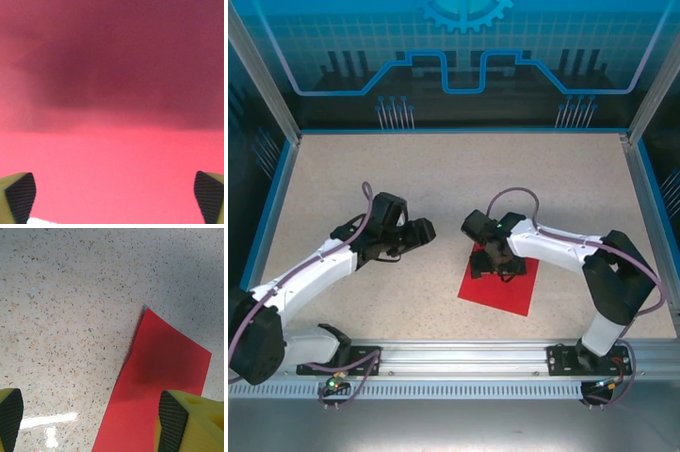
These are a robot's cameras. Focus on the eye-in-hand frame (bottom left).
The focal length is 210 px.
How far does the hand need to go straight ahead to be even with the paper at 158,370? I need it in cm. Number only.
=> 16.3
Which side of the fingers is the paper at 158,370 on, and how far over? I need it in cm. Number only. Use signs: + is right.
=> 9.3
